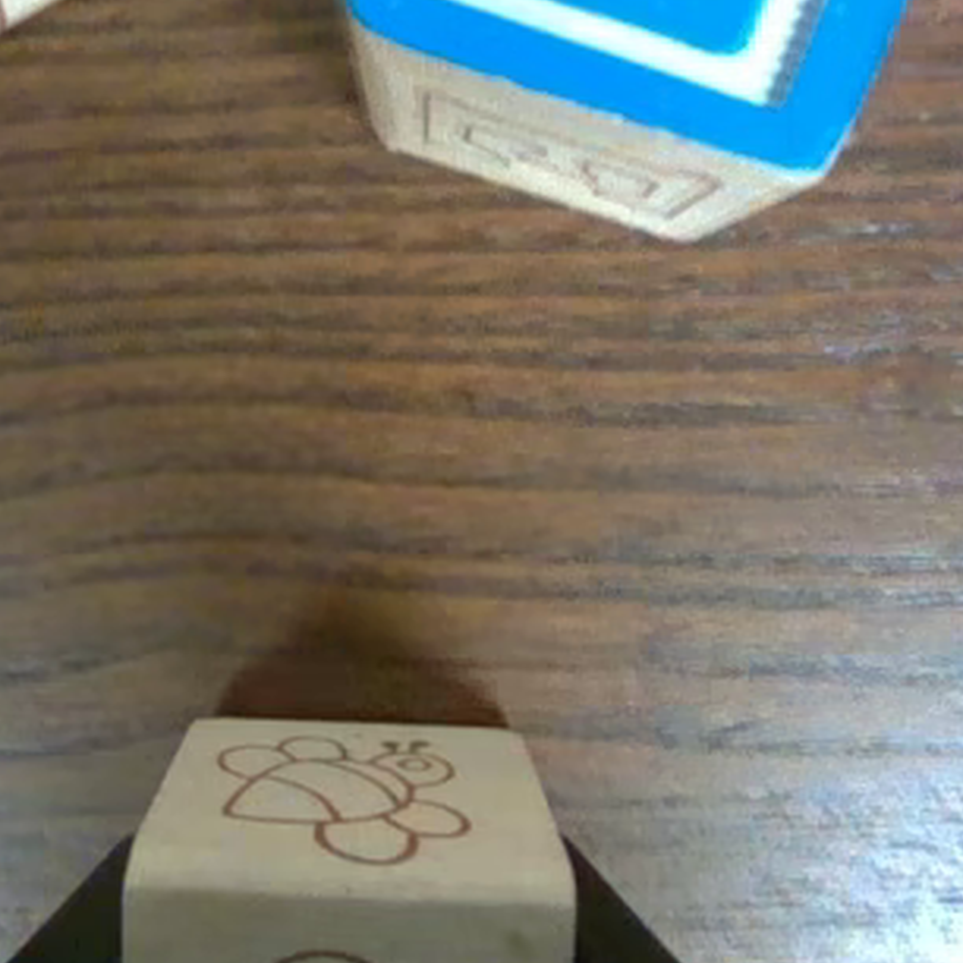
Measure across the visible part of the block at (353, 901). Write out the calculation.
Actual size ≈ 3.0 cm
Endpoints: (124, 901), (574, 901)
Size in the image = 574 − 124 = 450 px
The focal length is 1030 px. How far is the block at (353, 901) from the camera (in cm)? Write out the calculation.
Depth = focal length × actual size / size in the image = 1030 × 3.0 / 450 = 6.9 cm
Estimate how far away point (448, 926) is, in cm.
6.8
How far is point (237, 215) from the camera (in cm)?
9.4
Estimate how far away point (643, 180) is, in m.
0.075
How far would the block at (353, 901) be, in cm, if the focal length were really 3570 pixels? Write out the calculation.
Depth = focal length × actual size / size in the image = 3570 × 3.0 / 450 = 23.8 cm
